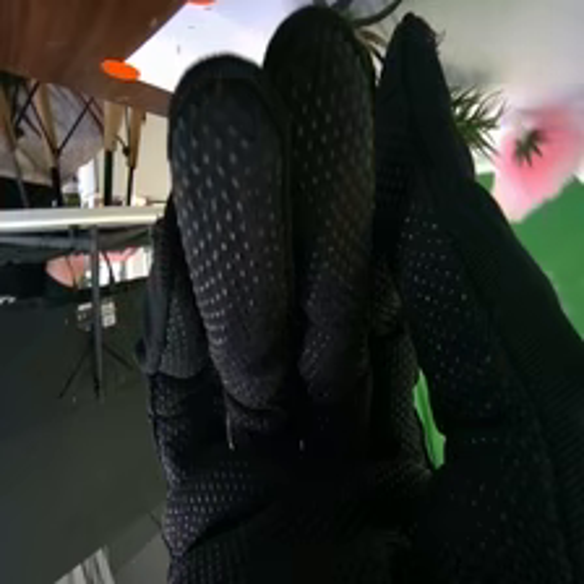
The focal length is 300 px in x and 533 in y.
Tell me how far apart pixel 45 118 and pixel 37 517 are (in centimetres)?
57.7

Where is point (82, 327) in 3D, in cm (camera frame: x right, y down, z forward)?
(-49.5, 4.9, 67.9)

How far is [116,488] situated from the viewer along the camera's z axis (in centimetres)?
70.5

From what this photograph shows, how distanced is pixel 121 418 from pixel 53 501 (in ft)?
0.499

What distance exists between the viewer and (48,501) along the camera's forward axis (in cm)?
62.2

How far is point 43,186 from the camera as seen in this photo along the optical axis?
0.840 meters

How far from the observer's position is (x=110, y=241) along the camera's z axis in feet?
2.260

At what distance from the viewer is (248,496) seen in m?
0.077

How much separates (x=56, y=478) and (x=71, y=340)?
16.9cm

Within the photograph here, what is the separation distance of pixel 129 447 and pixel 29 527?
0.625 feet

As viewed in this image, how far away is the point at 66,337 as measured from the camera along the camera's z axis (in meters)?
0.659

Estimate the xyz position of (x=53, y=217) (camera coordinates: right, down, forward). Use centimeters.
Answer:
(-44.3, -7.5, 53.5)

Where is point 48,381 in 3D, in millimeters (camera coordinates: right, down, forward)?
(-536, 113, 634)

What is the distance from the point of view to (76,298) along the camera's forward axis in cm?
67.6

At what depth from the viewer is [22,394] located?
606mm

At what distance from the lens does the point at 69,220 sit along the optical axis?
1.762 ft

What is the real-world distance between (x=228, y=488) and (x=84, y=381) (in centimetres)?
76.6

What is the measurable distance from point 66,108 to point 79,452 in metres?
0.532
